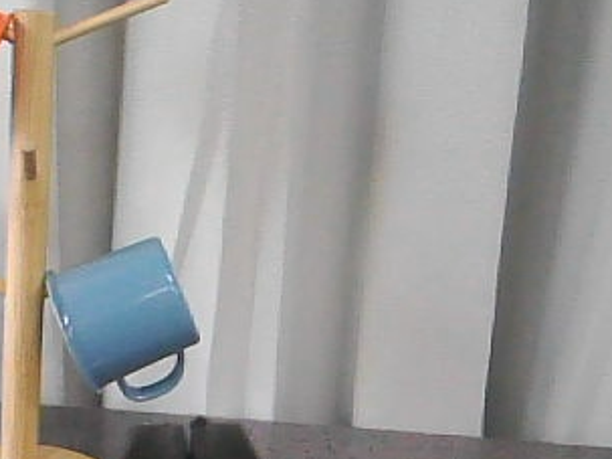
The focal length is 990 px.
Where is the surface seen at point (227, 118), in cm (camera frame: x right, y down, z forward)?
(-5.2, -7.4, 66.2)

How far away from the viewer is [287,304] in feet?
2.367

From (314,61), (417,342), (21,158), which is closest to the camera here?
(21,158)

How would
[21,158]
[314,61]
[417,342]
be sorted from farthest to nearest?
1. [417,342]
2. [314,61]
3. [21,158]

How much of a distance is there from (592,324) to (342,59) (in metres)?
0.257

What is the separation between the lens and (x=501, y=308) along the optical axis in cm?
74.7

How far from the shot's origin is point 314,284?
2.379ft

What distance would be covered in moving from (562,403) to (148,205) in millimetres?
334

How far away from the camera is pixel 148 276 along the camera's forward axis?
536 millimetres

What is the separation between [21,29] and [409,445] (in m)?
0.402

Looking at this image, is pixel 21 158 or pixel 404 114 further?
pixel 404 114

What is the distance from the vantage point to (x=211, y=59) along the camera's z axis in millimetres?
653

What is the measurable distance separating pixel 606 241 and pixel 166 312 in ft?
1.092

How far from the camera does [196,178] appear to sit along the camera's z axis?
2.216 ft

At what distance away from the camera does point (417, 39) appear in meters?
0.668

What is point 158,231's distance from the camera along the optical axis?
688mm

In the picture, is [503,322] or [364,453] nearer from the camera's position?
[364,453]

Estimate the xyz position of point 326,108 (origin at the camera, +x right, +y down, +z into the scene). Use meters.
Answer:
(0.013, -0.083, 0.691)

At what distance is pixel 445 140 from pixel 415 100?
0.034 meters

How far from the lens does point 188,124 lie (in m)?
0.666

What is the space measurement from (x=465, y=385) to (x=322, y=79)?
242mm

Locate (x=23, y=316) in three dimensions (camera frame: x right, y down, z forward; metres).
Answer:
(-0.155, 0.048, 0.533)

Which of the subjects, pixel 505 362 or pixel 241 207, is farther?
pixel 505 362
